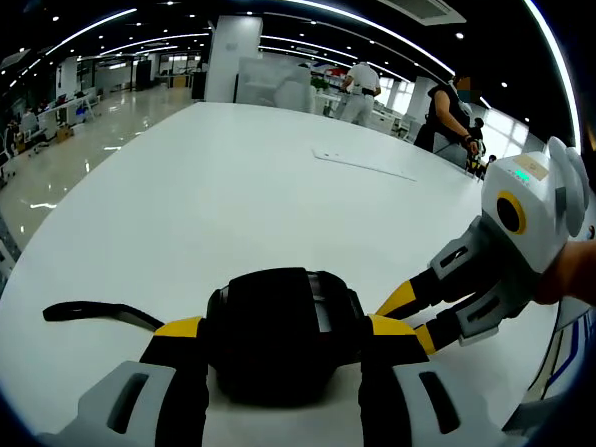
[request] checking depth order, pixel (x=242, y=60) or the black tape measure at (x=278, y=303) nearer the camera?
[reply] black tape measure at (x=278, y=303)
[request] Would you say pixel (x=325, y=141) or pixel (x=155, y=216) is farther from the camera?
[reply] pixel (x=325, y=141)
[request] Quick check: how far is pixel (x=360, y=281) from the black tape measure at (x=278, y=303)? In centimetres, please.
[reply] 14.8
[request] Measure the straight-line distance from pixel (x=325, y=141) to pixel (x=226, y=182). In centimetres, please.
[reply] 38.4
